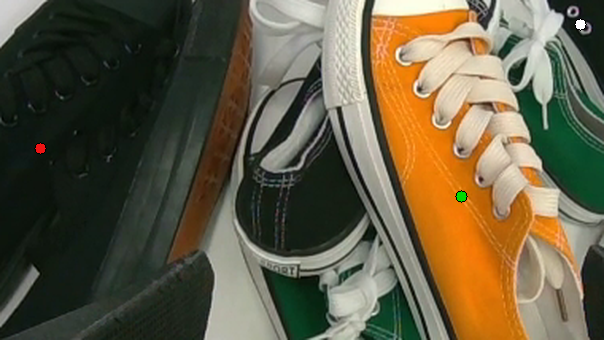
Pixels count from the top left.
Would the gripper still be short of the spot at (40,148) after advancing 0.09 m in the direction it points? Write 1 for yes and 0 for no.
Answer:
1
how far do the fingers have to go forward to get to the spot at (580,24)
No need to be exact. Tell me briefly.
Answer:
Estimated 0.31 m.
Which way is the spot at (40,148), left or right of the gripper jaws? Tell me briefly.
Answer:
Going by the photo, left.
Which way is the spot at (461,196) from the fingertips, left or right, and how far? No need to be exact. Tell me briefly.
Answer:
Best guess: 0.03 m right.
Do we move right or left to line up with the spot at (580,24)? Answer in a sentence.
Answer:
I'd say right.
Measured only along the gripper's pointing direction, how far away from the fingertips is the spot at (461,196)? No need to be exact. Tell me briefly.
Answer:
About 0.10 m.
